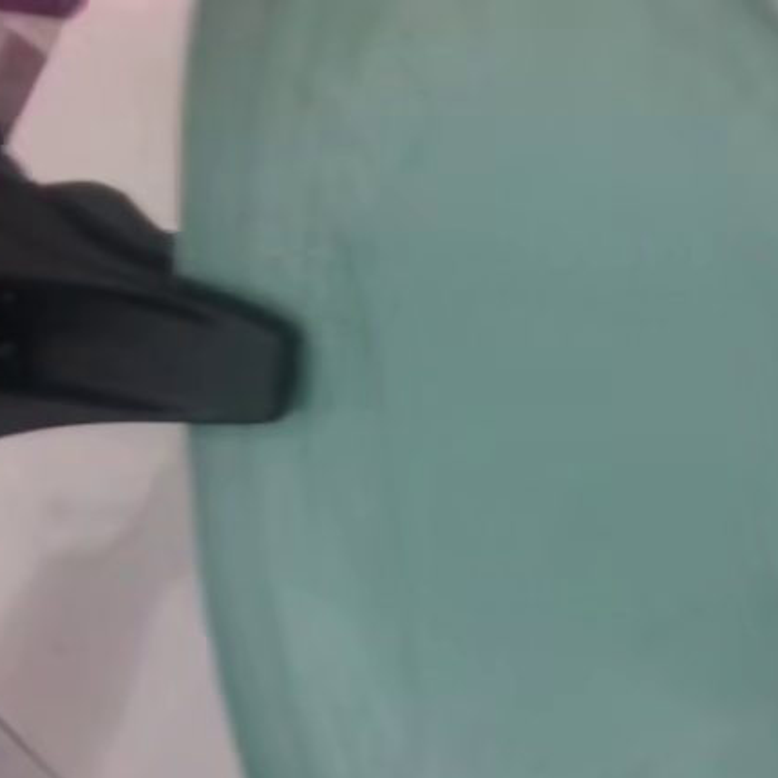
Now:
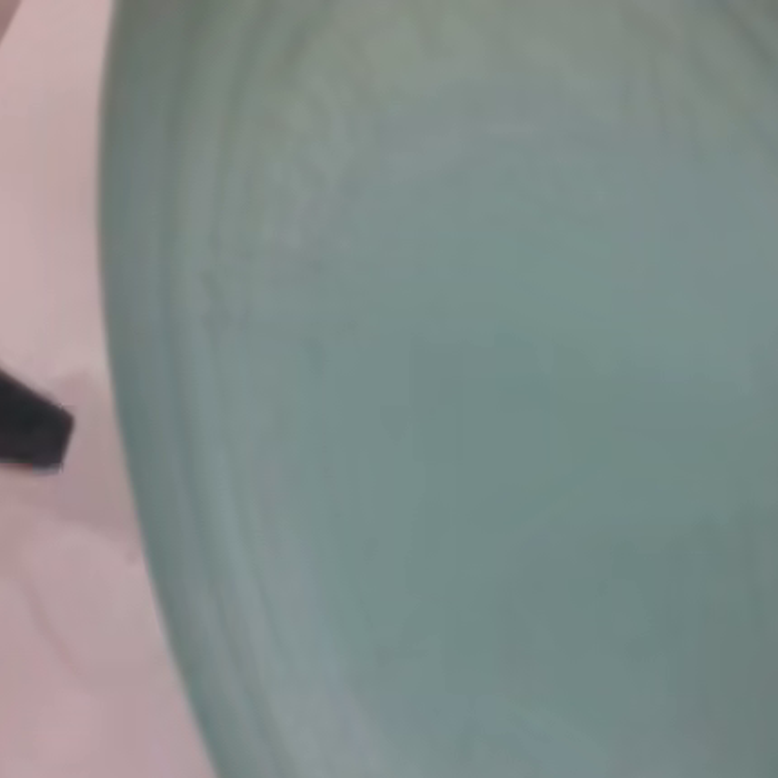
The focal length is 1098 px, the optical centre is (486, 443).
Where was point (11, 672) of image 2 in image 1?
[133, 593]
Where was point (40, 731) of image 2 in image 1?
[165, 653]
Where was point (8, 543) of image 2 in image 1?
[125, 465]
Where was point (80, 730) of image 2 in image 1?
[205, 652]
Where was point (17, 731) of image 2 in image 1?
[141, 652]
